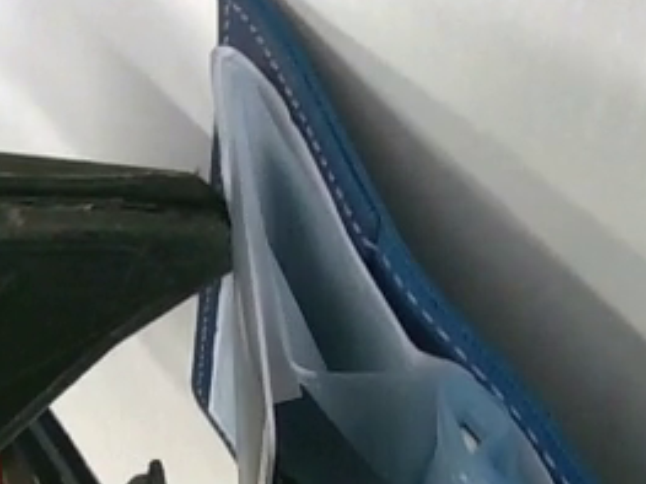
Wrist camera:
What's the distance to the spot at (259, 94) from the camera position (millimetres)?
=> The spot at (259, 94) sits about 144 millimetres away.
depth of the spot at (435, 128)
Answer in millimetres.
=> The camera is 122 millimetres from the spot at (435, 128).
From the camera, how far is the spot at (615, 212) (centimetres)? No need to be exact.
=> 10 centimetres from the camera.
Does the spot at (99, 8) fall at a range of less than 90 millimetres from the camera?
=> no
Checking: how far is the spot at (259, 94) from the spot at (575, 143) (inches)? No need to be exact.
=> approx 2 inches
